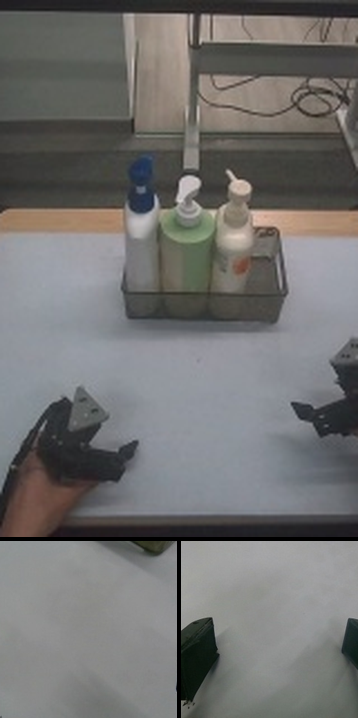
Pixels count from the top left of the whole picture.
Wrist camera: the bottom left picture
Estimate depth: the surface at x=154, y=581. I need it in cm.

Around 19.3 cm.

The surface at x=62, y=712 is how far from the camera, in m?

Around 0.133 m.

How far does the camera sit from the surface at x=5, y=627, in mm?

Around 155 mm.

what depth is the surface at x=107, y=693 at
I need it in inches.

Around 5.6 in.

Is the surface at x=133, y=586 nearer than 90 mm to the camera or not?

No.

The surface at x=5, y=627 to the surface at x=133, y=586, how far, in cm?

Around 11.1 cm.

